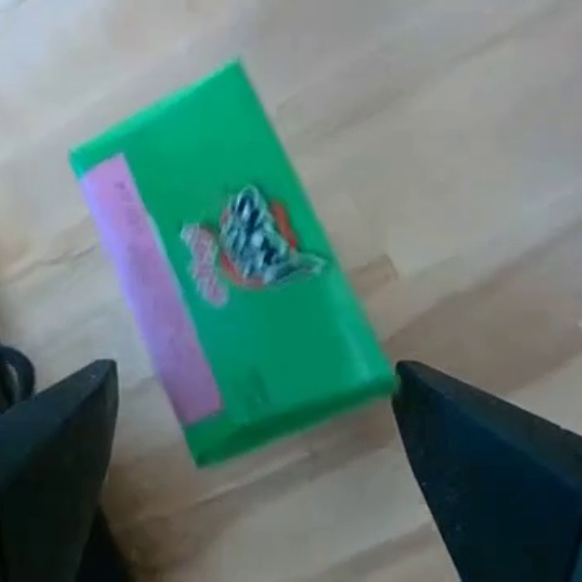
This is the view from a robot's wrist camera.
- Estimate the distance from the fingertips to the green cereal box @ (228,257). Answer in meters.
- 0.028 m from the fingertips.
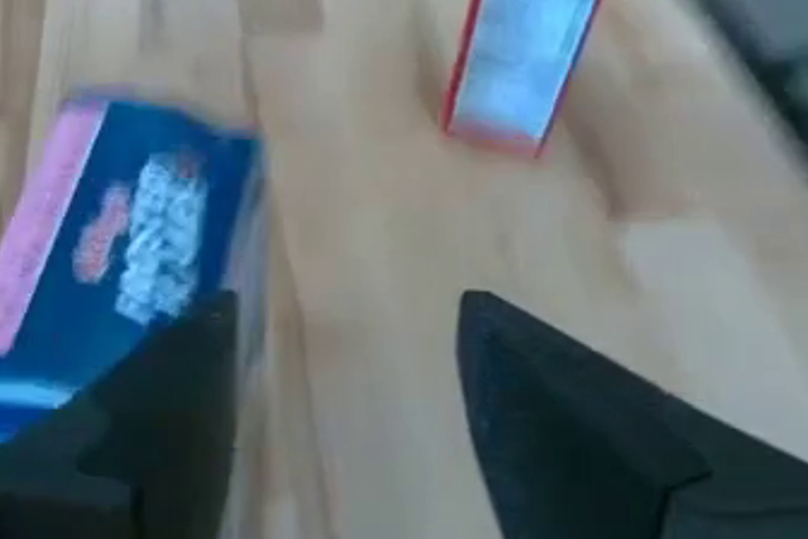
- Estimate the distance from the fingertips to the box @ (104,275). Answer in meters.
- 0.041 m from the fingertips.
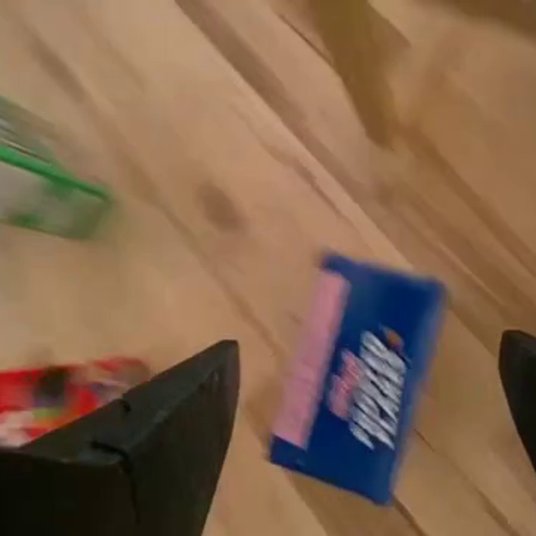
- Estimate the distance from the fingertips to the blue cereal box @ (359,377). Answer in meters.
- 0.071 m from the fingertips.
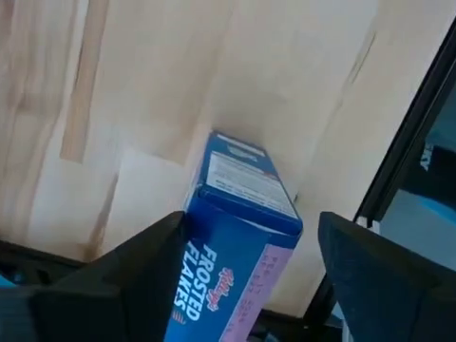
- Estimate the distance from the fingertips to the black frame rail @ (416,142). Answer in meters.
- 0.172 m from the fingertips.
